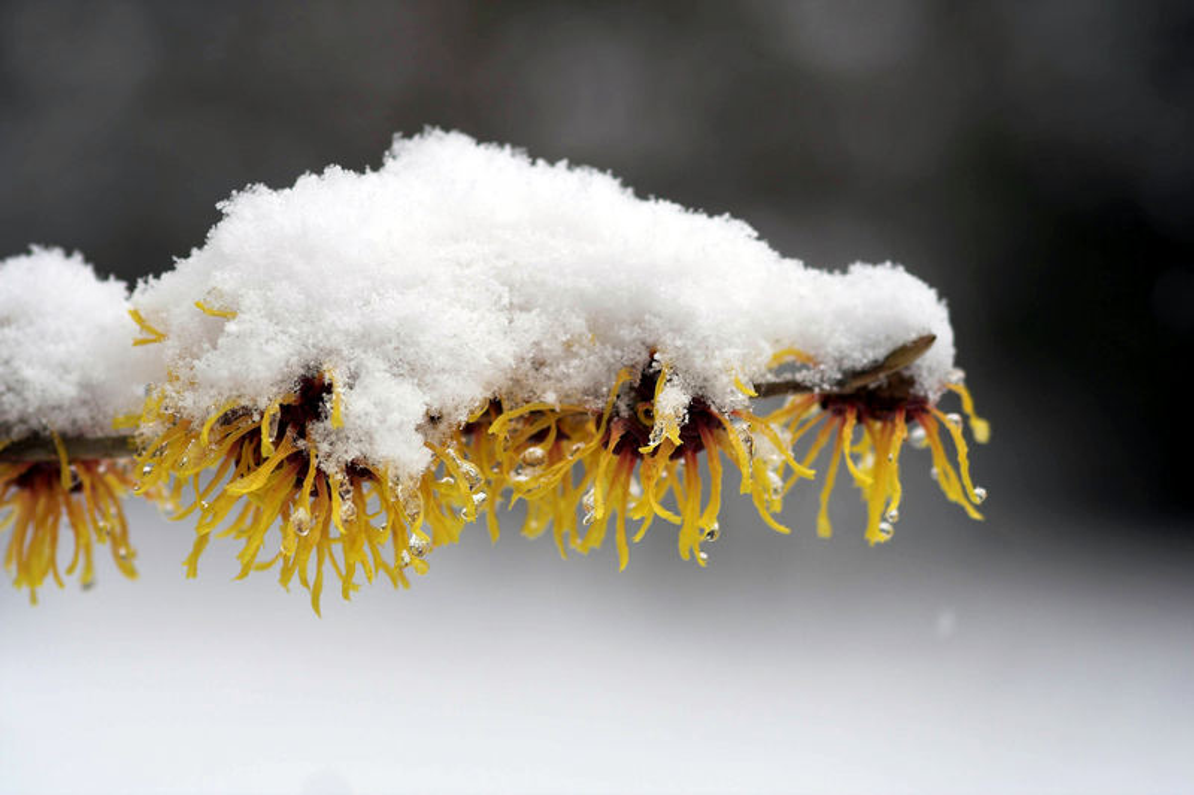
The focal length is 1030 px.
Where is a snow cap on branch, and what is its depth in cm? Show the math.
Pixel: (503, 297)
Edge pixels: (139, 297), (939, 303)
Size in pixels = √((939 − 139)² + (303 − 297)²) = 800 px
True size ≈ 10.3 cm
Depth = focal length × true size / size in pixels = 1030 × 10.3 / 800 = 13.3 cm
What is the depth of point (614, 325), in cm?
13.4
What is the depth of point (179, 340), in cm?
12.8
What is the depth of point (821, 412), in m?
0.16
